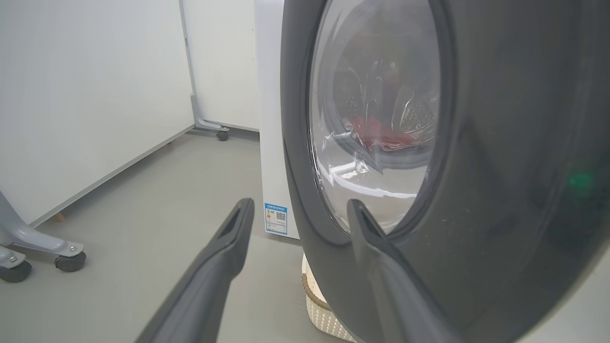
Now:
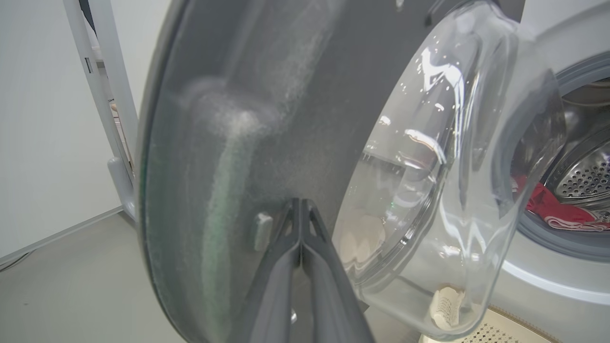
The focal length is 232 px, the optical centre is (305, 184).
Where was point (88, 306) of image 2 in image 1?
out of view
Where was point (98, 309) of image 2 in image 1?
out of view
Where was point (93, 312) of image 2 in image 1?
out of view
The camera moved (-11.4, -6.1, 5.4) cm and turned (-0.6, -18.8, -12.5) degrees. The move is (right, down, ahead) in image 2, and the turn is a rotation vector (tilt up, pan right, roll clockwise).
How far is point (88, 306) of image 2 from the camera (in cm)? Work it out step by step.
In image 1: out of view, so can't triangulate
Depth by eye ~ 49.7 cm
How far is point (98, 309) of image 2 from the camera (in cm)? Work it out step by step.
In image 1: out of view, so can't triangulate
Depth by eye ~ 49.1 cm
